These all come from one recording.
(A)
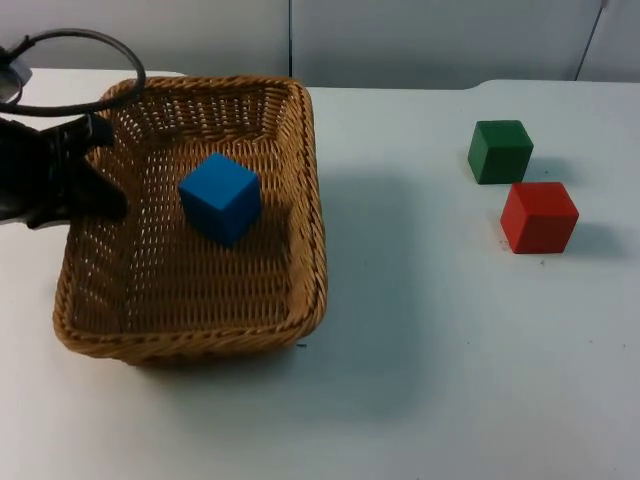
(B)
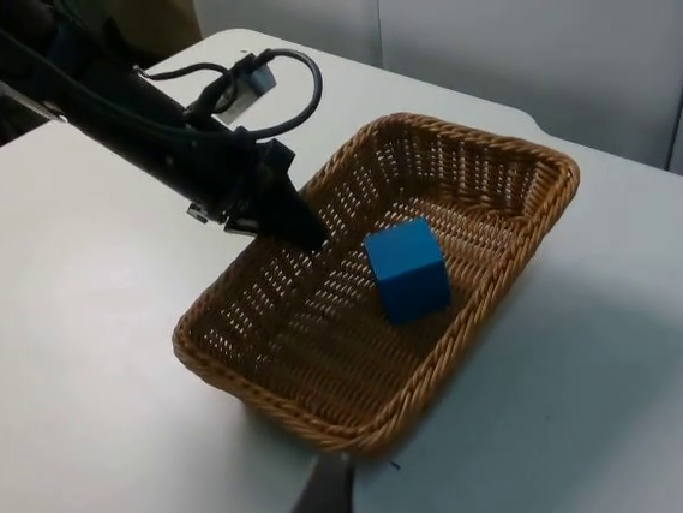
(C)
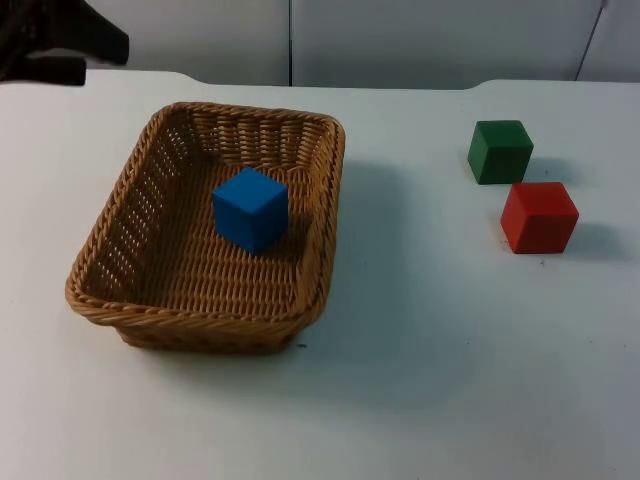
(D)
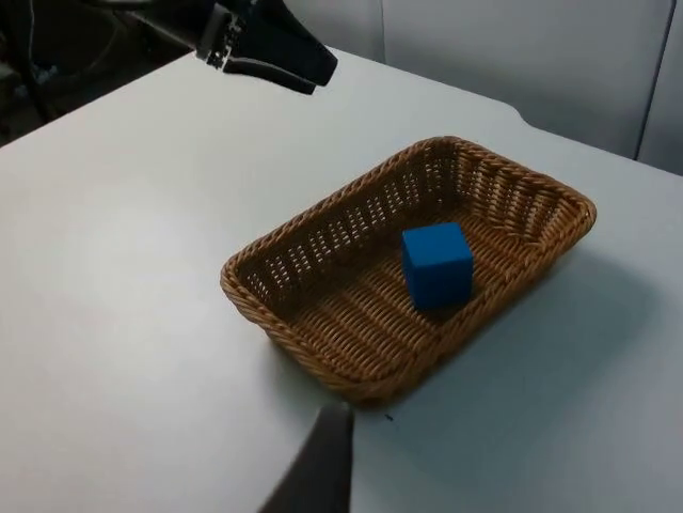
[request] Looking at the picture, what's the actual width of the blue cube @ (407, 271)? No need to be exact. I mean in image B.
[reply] around 5 centimeters
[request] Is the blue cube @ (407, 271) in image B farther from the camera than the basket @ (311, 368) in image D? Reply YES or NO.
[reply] YES
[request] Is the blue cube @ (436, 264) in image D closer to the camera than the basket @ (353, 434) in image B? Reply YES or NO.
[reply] NO
